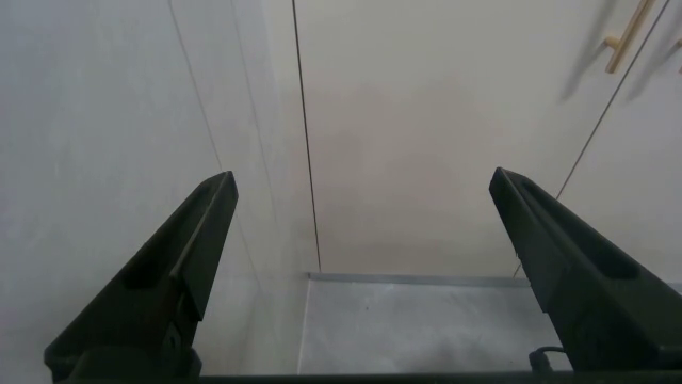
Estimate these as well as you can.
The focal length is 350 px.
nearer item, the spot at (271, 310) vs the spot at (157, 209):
The spot at (157, 209)
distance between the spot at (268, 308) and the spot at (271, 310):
1.4cm
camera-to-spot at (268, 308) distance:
44.7cm
